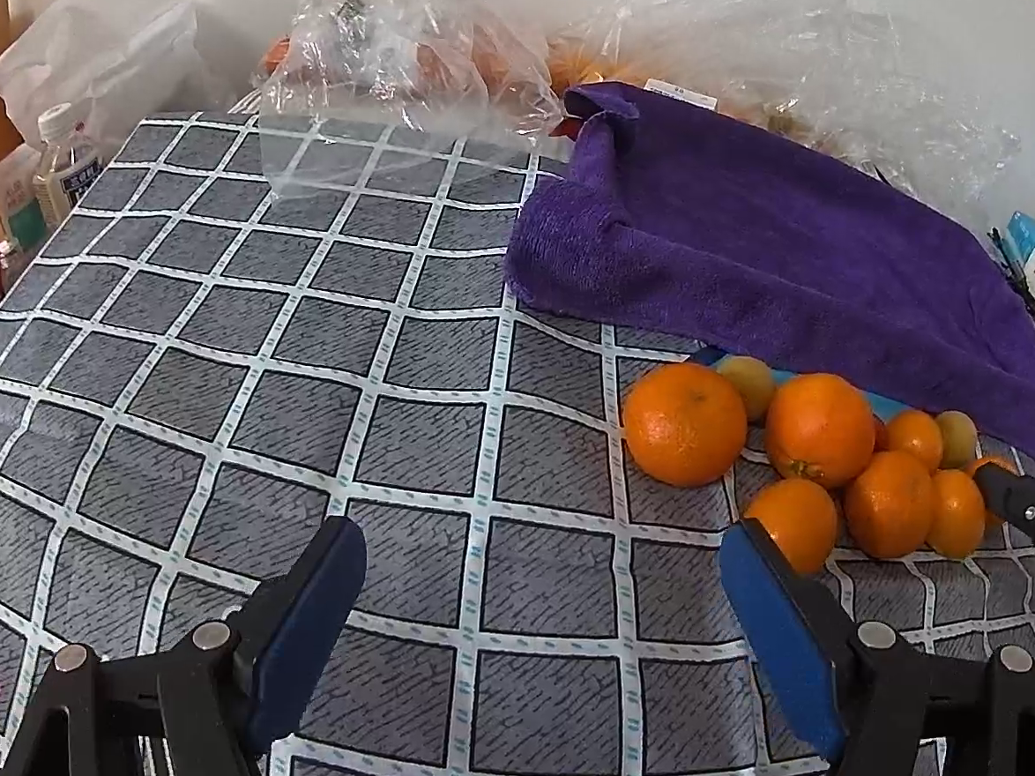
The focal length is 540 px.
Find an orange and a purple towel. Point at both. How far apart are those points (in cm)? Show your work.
Orange: pixel (686, 419), depth ≈ 16.2 cm
Purple towel: pixel (686, 220), depth ≈ 28.2 cm
Offset across the image ≈ 10.6 cm
Depth offset = 28.2 - 16.2 = 12.0 cm
Straight-line distance = sqrt(offset across the image^2 + depth offset^2) = sqrt(10.6^2 + 12.0^2) = 16.0 cm
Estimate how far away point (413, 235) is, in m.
0.24
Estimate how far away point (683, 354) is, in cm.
21.5
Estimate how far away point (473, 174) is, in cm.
27.0
